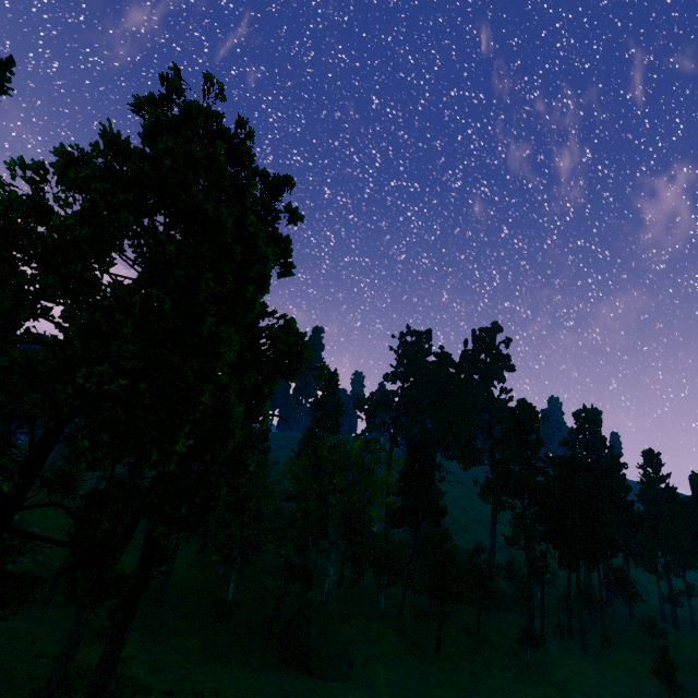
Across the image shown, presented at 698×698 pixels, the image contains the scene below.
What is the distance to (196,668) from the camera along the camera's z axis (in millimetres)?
31406

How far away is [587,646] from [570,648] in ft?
15.0

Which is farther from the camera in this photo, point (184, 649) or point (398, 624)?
point (398, 624)

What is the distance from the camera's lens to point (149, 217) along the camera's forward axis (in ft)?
41.4

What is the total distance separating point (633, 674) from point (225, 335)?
257 ft

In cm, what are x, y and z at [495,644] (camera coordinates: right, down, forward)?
(2031, 4084, 4831)

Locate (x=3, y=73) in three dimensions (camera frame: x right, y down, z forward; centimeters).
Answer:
(-5356, -4273, 5416)

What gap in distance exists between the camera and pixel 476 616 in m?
56.0

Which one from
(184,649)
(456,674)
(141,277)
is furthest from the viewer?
(456,674)

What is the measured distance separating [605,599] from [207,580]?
7957cm

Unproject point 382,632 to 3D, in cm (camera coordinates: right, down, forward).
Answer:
(416, 3543, 4369)

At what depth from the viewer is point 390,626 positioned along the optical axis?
4569 cm

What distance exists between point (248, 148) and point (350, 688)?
45.2 metres

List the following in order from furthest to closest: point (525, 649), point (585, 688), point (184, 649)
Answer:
point (525, 649) → point (585, 688) → point (184, 649)

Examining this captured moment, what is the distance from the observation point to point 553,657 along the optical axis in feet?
163

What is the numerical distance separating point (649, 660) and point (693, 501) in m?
37.6

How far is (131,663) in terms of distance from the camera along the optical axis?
28875mm

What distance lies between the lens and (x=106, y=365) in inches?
304

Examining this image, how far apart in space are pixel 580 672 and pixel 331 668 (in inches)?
1493

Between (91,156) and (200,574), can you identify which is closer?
(91,156)

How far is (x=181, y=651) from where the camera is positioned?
33.3 meters

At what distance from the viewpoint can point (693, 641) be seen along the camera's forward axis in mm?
62031

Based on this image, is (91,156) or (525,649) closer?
(91,156)
